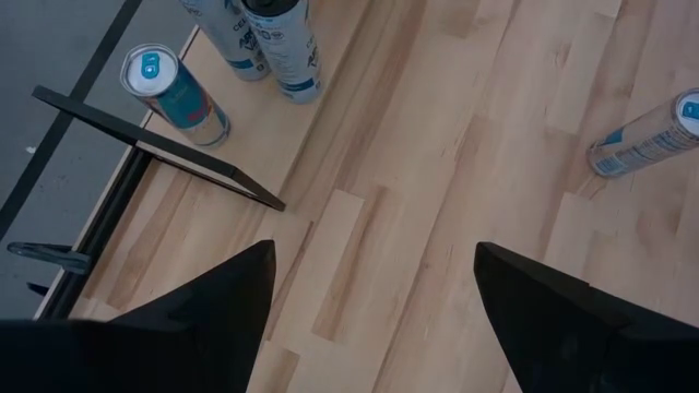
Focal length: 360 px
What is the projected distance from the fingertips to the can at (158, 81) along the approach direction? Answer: Roughly 8.9 in
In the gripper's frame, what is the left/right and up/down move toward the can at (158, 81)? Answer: Left 7.1 in, up 1.9 in
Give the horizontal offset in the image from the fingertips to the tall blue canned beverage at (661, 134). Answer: Right 11.2 in
